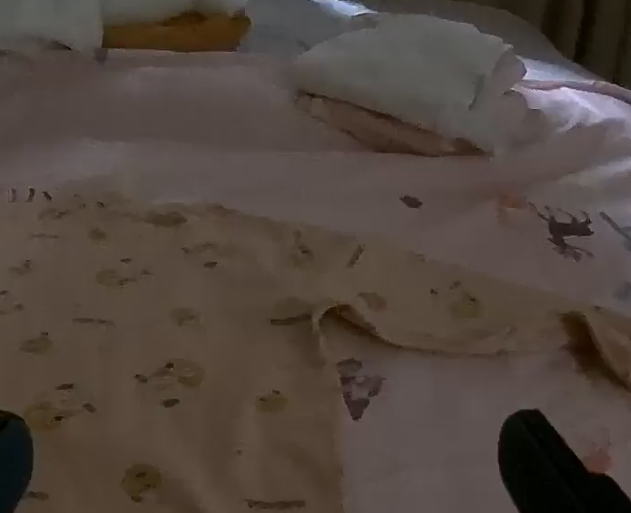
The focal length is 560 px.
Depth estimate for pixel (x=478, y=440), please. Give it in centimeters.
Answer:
34.8 centimetres.
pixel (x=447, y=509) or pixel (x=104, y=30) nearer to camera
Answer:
Pixel (x=447, y=509).
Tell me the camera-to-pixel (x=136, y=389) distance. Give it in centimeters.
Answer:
30.9 centimetres.
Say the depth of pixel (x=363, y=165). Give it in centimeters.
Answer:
65.2 centimetres.
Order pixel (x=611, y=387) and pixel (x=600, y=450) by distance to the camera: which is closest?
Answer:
Pixel (x=600, y=450).
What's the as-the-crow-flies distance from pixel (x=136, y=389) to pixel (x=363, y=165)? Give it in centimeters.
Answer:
42.2 centimetres.
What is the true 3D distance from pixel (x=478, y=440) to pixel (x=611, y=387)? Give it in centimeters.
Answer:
13.8 centimetres.
